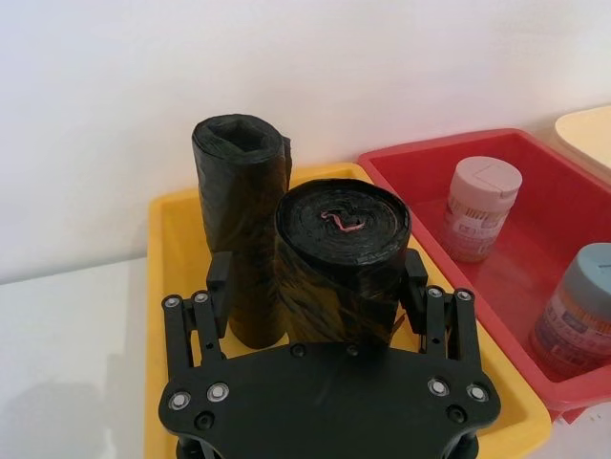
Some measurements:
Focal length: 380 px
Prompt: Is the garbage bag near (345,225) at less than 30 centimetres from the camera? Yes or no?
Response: yes

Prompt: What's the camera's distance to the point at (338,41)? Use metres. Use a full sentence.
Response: In this image, the depth of the point at (338,41) is roughly 0.281 metres.

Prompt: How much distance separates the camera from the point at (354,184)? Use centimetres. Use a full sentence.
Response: In this image, the depth of the point at (354,184) is roughly 14.9 centimetres.

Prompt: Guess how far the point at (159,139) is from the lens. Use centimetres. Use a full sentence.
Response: The distance from the camera to the point at (159,139) is 28.6 centimetres.

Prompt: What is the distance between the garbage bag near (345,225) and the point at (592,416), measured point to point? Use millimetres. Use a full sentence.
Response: The 3D distance between the garbage bag near (345,225) and the point at (592,416) comes to 242 millimetres.

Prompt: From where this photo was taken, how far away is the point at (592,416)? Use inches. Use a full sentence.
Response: From the lens, the point at (592,416) is about 9.6 inches away.

